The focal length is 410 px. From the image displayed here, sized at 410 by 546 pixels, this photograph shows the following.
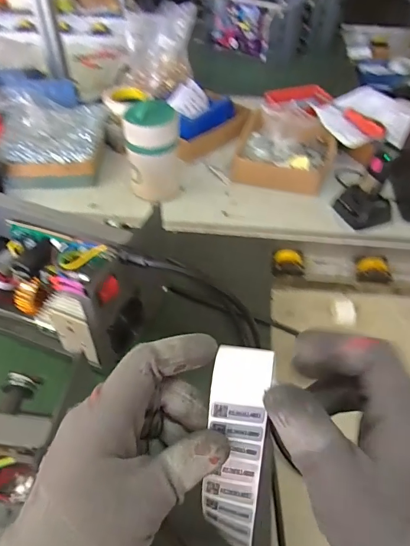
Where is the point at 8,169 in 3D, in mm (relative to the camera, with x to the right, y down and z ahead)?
(-362, -191, 754)

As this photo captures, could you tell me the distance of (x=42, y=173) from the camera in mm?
768

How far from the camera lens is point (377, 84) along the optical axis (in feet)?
4.488

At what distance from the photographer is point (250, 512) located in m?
0.219

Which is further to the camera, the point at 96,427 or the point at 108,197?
the point at 108,197

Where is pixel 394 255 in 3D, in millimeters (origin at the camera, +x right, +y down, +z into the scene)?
(336, -31, 727)

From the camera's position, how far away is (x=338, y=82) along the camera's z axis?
4.184 ft

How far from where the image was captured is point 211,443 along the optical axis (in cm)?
20.7

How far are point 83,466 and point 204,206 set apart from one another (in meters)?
0.630

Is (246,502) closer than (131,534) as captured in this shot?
No

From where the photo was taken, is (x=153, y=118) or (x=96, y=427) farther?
(x=153, y=118)

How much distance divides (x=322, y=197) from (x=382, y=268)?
177 mm

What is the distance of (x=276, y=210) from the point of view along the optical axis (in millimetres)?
769

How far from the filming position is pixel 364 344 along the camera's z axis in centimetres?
20.5

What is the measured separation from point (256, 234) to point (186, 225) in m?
0.126

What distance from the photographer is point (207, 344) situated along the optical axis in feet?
0.712

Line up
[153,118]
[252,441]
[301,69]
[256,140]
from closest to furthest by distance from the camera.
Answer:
[252,441] < [153,118] < [256,140] < [301,69]

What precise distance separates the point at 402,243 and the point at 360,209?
9.5cm

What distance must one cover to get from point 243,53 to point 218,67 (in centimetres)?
9.9

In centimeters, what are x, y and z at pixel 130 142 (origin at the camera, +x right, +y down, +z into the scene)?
(-12.8, -22.3, 70.0)

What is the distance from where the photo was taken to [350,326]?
66.0 centimetres

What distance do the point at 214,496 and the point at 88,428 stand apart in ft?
0.272

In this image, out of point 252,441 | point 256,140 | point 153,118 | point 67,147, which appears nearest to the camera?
point 252,441
